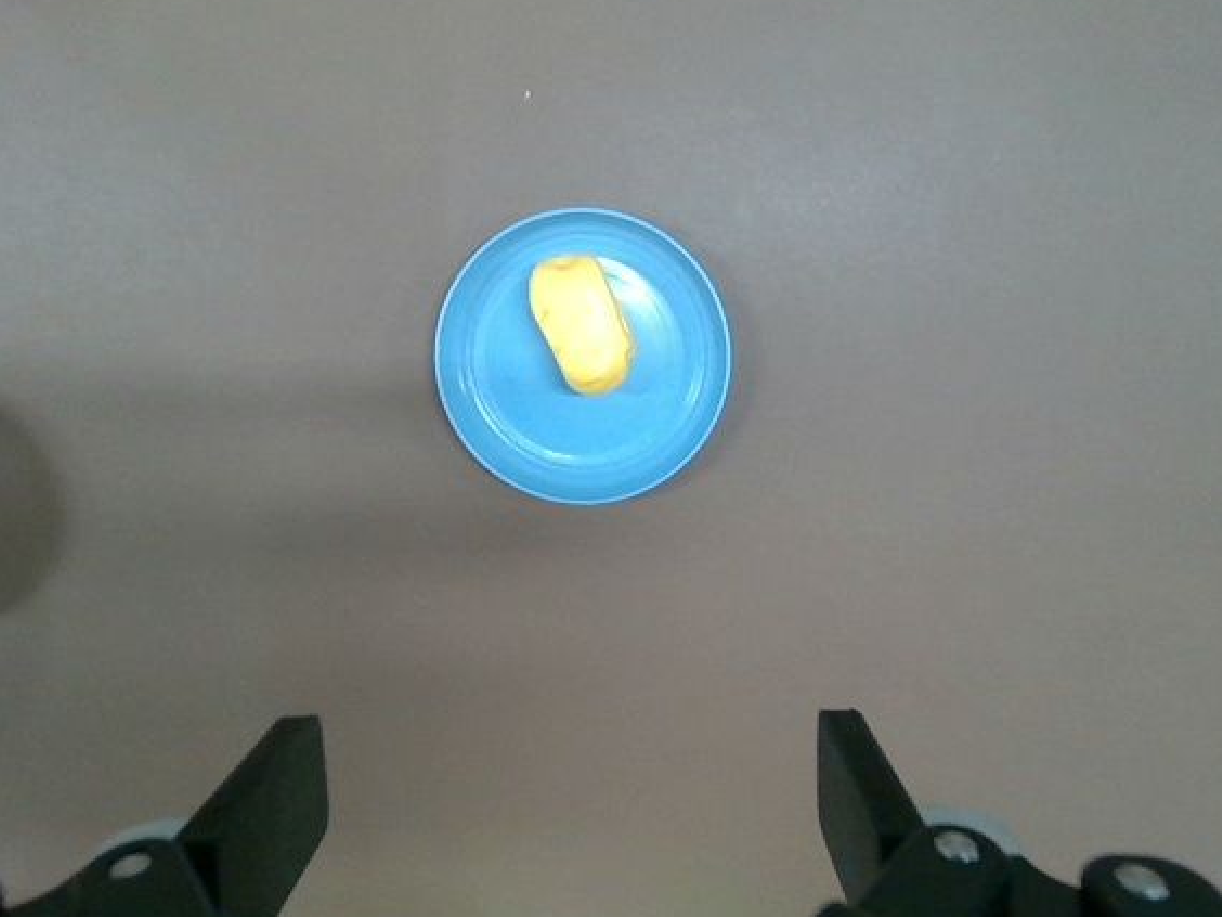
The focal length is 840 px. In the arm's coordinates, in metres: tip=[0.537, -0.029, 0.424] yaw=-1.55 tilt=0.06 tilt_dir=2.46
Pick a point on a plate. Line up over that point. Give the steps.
Plate: at (666, 419)
Where the gripper would land: (628, 410)
Offset right in the picture ≈ 0.026 m
Offset up in the picture ≈ -0.006 m
Picture right, in the arm's axes = (cos(yaw), sin(yaw)) = (cos(-1.55), sin(-1.55)) = (0.021, -1.000)
Picture up, in the arm's axes = (-sin(yaw), cos(yaw)) = (1.000, 0.021)
Move = offset right · picture right + offset up · picture up = 0.026 · (0.021, -1.000) + (-0.006) · (1.000, 0.021) = (-0.005, -0.026) m
Target = tip + move = (0.537, -0.029) + (-0.005, -0.026) = (0.532, -0.055) m
Distance to move = √((-0.005)² + (-0.026)²) = 0.026 m
Lined up to begin with (within 0.02 m)? 0.026 ≥ 0.02, so no
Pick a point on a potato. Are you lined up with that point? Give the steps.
Potato: at (579, 321)
Where the gripper would land: (628, 410)
Offset right in the picture ≈ -0.028 m
Offset up in the picture ≈ 0.064 m
Picture right, in the arm's axes = (cos(yaw), sin(yaw)) = (cos(-1.55), sin(-1.55)) = (0.021, -1.000)
Picture up, in the arm's axes = (-sin(yaw), cos(yaw)) = (1.000, 0.021)
Move = offset right · picture right + offset up · picture up = -0.028 · (0.021, -1.000) + 0.064 · (1.000, 0.021) = (0.063, 0.029) m
Target = tip + move = (0.537, -0.029) + (0.063, 0.029) = (0.600, 0.000) m
Distance to move = √(0.063² + 0.029²) = 0.069 m
Lined up (within 0.02 m)? 0.069 ≥ 0.02, so no
